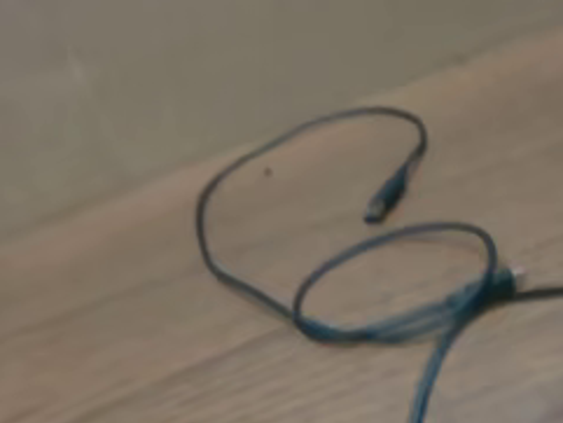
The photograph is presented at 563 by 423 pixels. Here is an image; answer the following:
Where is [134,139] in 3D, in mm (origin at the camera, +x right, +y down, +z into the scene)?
(-125, -61, 649)

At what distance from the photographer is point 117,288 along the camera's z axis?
0.529m

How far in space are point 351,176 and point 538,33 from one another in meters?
0.207

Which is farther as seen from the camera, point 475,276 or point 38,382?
point 38,382

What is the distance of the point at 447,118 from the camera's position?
0.550 metres

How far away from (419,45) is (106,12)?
249 mm

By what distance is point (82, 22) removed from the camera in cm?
59.9

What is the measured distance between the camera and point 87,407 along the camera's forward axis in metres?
0.431

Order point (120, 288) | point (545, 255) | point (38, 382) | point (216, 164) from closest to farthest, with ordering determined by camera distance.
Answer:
point (545, 255) → point (38, 382) → point (120, 288) → point (216, 164)

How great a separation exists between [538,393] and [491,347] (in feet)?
0.123

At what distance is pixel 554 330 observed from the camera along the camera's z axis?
0.346 meters

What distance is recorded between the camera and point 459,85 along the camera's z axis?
0.584 metres

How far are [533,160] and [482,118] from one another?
7.4 cm

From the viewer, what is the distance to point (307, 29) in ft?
1.988

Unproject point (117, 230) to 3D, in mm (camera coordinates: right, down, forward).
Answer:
(-130, 15, 607)

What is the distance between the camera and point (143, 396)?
42.3cm

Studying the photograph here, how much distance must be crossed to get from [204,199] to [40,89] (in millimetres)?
169

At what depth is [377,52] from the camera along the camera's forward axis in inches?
24.28

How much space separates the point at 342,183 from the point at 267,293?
0.371ft

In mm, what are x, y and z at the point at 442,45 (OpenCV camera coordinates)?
(130, -133, 615)

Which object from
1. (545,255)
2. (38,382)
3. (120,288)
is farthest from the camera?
(120,288)

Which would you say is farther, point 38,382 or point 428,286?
point 38,382
